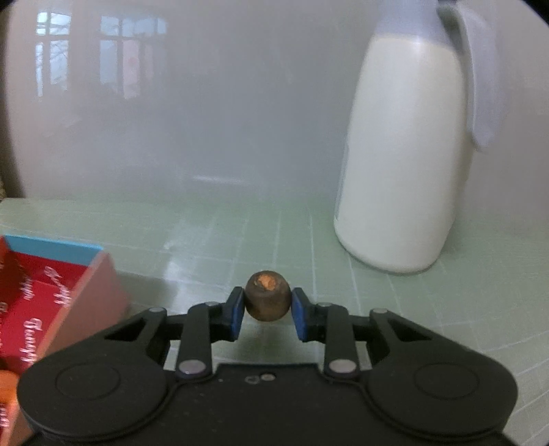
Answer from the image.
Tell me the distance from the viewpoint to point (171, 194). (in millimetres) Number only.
376
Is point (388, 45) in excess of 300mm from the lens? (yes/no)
no
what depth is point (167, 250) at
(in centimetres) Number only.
25.2
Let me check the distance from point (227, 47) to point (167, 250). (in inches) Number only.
10.0
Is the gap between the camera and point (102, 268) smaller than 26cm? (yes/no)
yes
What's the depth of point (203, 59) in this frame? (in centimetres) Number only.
26.5
